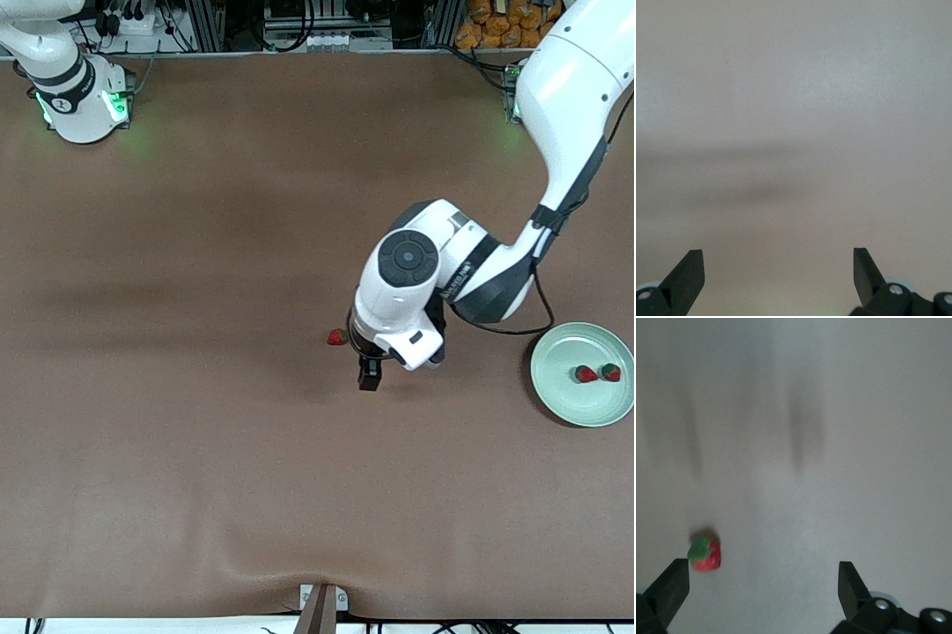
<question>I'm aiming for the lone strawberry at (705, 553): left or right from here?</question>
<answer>left</answer>
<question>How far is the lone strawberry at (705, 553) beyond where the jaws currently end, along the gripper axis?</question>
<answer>roughly 2.9 inches</answer>
